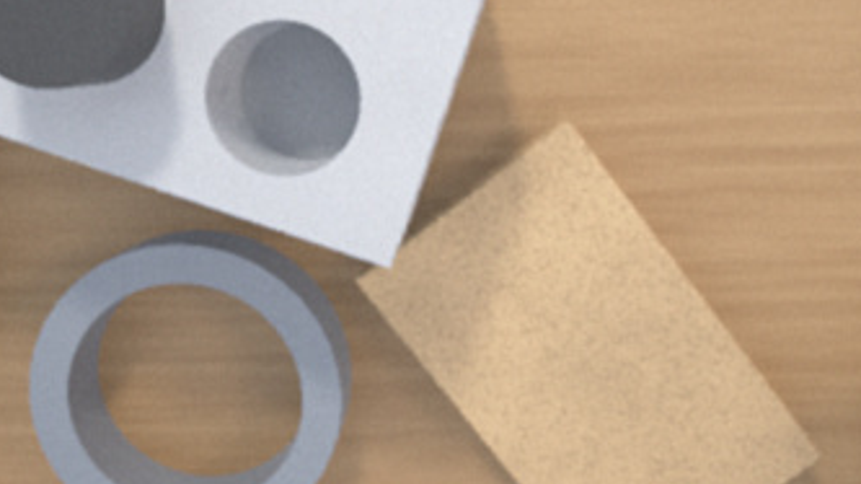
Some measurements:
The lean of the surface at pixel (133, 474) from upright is 0°.
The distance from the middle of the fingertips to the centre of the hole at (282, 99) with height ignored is 7.5 cm.
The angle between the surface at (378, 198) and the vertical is 90°.
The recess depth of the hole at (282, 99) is 3.5 cm.
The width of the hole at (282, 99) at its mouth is 3.9 cm.
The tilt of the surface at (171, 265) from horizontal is 0°.
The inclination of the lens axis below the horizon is 78°.
